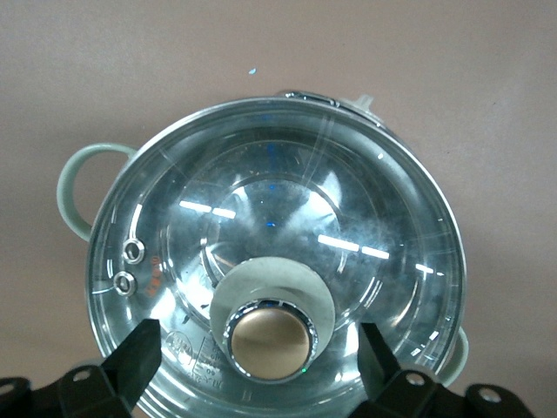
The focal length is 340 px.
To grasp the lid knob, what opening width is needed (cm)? 3.6 cm
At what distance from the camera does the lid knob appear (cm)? 15.3 cm
